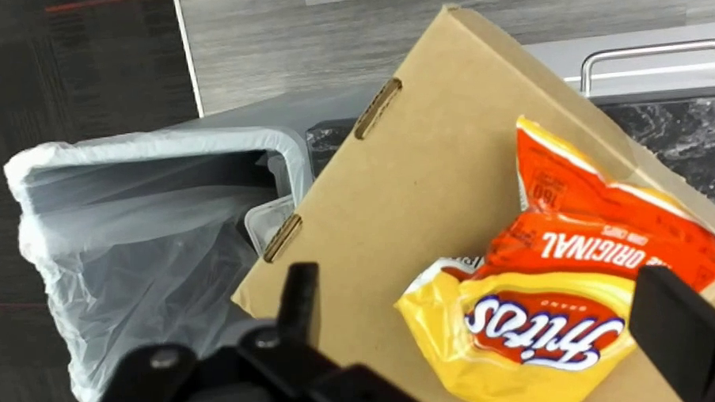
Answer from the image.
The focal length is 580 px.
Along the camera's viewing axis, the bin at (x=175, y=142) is 24.3in out.
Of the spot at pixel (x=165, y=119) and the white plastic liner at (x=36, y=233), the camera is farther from the spot at pixel (x=165, y=119).
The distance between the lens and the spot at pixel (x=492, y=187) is 11.6in.
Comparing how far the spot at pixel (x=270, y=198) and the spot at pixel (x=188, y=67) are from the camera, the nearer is the spot at pixel (x=270, y=198).
